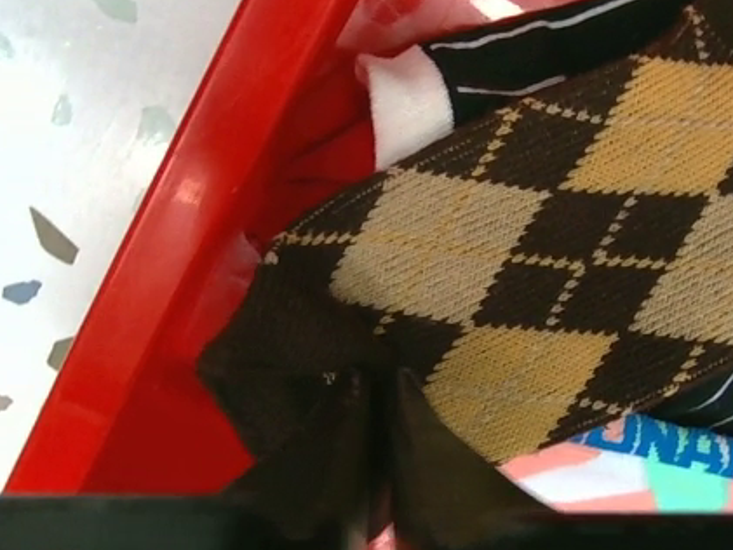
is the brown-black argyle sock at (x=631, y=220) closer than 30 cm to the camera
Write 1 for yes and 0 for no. 1
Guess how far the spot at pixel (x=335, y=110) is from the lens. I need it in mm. The spot at pixel (x=335, y=110) sits about 166 mm away.
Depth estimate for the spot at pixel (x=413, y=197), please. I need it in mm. The spot at pixel (x=413, y=197) sits about 149 mm away.
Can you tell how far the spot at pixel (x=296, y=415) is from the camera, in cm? The spot at pixel (x=296, y=415) sits about 14.8 cm away.
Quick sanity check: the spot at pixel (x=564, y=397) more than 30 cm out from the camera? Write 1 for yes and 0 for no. 0
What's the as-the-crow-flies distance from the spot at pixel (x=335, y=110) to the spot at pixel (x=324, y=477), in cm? roughly 10.4 cm
